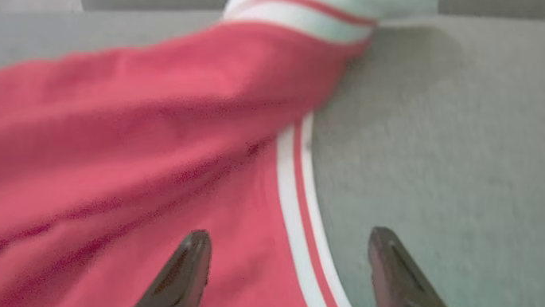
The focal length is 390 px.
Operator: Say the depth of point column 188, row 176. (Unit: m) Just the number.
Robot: 0.155
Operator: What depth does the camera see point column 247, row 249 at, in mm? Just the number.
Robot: 146
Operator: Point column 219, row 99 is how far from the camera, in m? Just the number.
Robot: 0.154
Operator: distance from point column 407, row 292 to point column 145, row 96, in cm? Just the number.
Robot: 11.8
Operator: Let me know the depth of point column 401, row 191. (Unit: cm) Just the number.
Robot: 15.8
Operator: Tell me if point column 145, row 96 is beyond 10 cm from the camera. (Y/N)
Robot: Y
